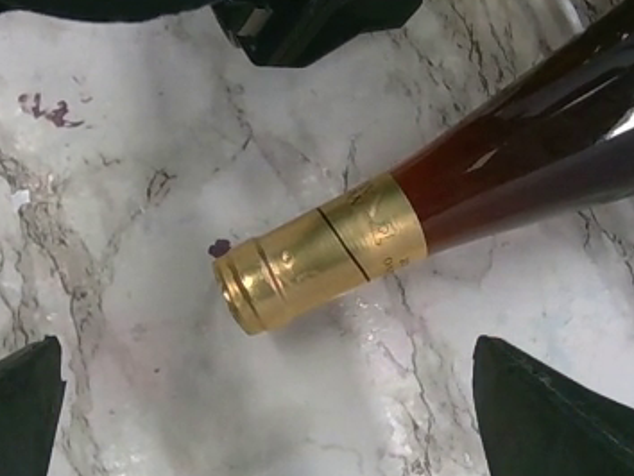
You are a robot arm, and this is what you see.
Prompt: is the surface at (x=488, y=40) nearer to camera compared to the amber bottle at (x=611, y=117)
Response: no

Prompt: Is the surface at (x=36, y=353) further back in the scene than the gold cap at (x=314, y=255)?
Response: no

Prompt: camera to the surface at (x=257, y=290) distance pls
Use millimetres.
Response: 212

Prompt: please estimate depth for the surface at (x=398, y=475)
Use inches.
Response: 9.7

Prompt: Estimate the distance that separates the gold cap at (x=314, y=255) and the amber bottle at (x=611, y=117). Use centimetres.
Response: 9.6

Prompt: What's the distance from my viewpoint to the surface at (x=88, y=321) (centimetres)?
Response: 24.8

